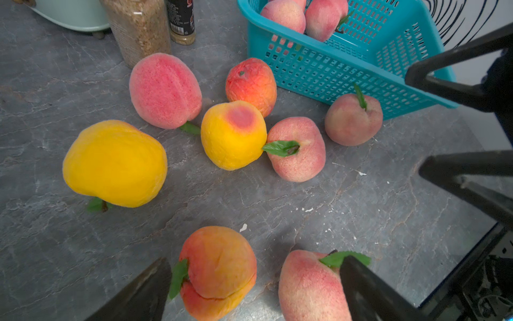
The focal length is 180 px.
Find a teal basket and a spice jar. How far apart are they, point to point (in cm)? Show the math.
Teal basket: pixel (391, 37), depth ~ 39.5 cm
Spice jar: pixel (138, 18), depth ~ 18.1 cm
Offset across the image ~ 43.6 cm
Depth offset = 39.5 - 18.1 = 21.4 cm
Distance = sqrt(offset across the image**2 + depth offset**2) = sqrt(43.6**2 + 21.4**2) = 48.6 cm
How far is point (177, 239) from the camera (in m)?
0.199
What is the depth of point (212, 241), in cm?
15.5
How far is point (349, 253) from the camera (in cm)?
15.8
